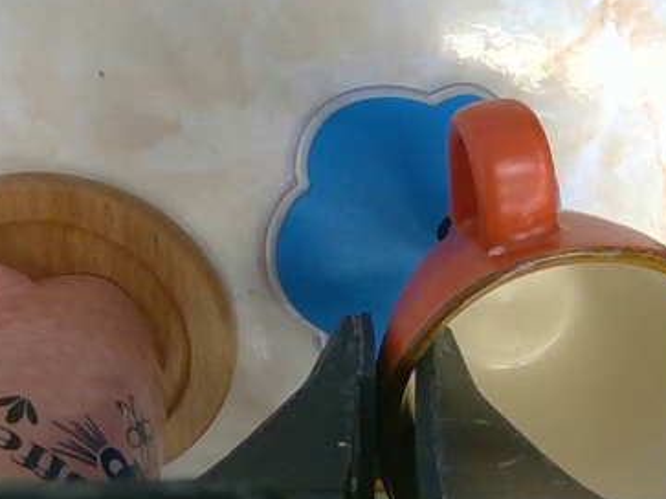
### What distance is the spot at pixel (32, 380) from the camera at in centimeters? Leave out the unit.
14.3

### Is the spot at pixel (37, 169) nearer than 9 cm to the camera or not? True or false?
false

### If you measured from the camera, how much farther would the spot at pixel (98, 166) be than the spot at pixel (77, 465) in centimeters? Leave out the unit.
6.4

